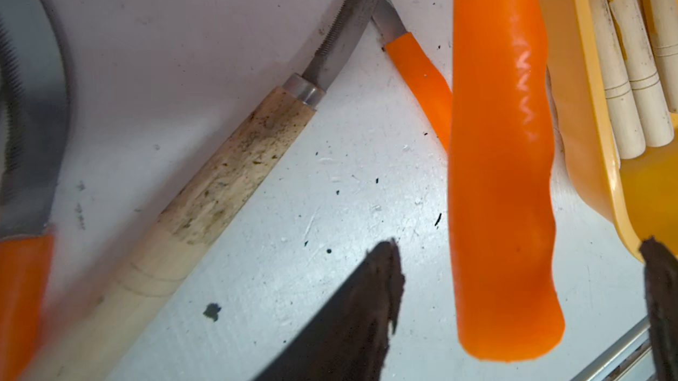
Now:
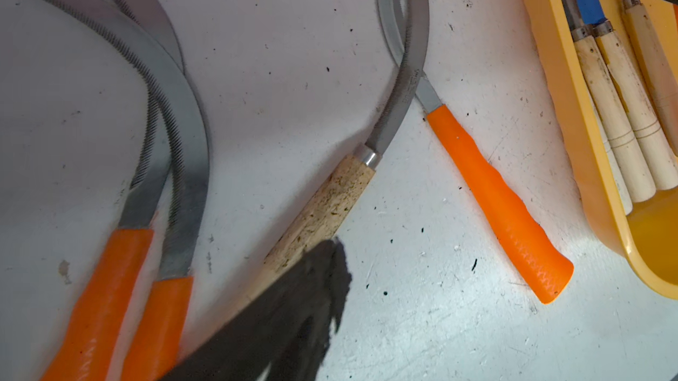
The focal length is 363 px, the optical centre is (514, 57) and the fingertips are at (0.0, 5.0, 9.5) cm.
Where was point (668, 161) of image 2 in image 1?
[662, 117]
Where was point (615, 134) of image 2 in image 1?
[611, 83]
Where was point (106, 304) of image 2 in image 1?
out of view
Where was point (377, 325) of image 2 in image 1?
[318, 285]
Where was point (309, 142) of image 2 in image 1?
[223, 67]
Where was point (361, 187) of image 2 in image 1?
[295, 130]
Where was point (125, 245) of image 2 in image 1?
out of view
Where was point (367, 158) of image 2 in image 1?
[304, 95]
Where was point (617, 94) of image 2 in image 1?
[617, 38]
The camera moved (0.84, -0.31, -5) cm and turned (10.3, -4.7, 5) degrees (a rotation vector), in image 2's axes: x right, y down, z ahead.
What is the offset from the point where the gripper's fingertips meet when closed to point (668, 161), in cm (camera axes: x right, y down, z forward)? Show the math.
Same point in image 1: (662, 117)
Lens distortion: small
Without the rotation = (662, 117) rotated by (-10.3, 4.7, -5) degrees = (714, 175)
Shift in x = 714 - 668 = 46 px
Pixels from centre = 714 - 514 = 200 px
Depth = (focal length · move right - pixels from centre · move ahead) / shift = (363 · 0.84 - 200 · (-5)) / 46 = (304.92 - (-1000)) / 46 = 1304.92 / 46 = 28.4 cm
Right of the camera ≈ 12.0 cm
Down from the camera ≈ 7.6 cm
Offset = (right, down, depth) - fingertips = (12.0, 7.6, 28.4) - (0.0, 5.0, 9.5) = (12.0, 2.6, 18.9) cm
Between the fingers? no
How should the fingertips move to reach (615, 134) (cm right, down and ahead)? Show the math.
Same point in image 1: (611, 83)
Lens distortion: small
Without the rotation = (611, 83) rotated by (-10.3, 4.7, -5) degrees = (652, 141)
Shift in x = 652 - 615 = 37 px
Pixels from centre = 652 - 514 = 138 px
Depth = (focal length · move right - pixels from centre · move ahead) / shift = (363 · 0.84 - 138 · (-5)) / 37 = (304.92 - (-690)) / 37 = 994.92 / 37 = 26.9 cm
Right of the camera ≈ 7.5 cm
Down from the camera ≈ 5.4 cm
Offset = (right, down, depth) - fingertips = (7.5, 5.4, 26.9) - (0.0, 5.0, 9.5) = (7.5, 0.4, 17.4) cm
Between the fingers? no
